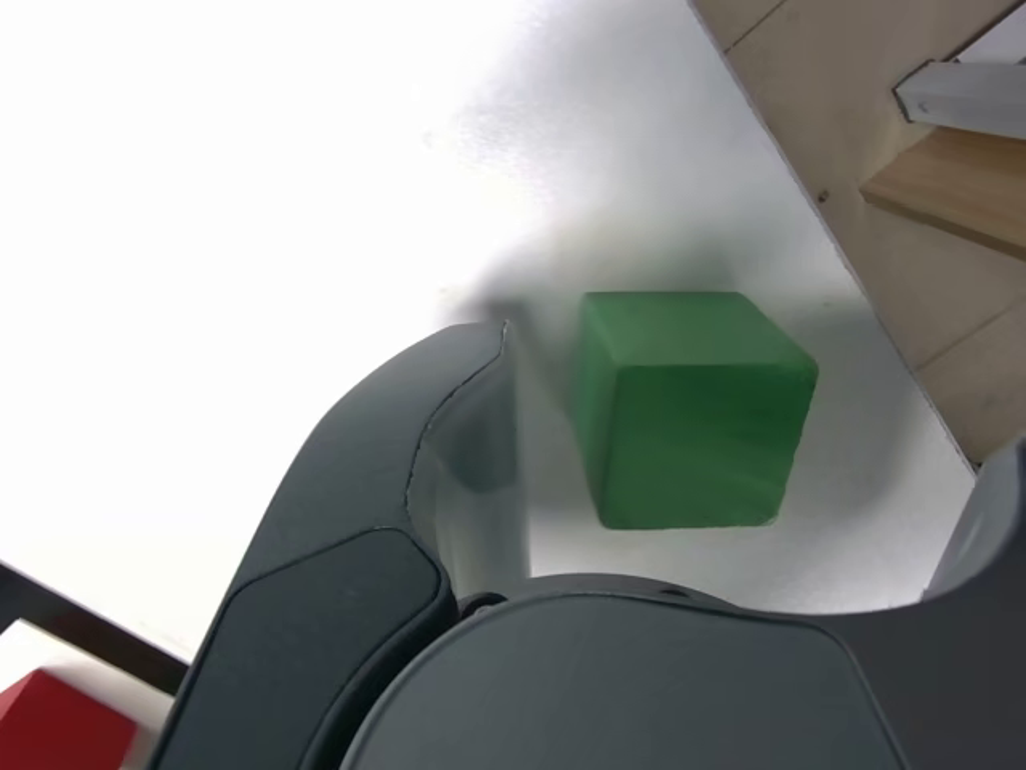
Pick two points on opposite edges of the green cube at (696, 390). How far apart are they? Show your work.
Actual span ≈ 5.4 cm
Opposite edges: (696, 292), (696, 526)
Apparent span = 526 − 292 = 234 px
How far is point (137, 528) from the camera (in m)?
0.177
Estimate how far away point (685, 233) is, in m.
0.145
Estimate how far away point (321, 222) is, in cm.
14.0
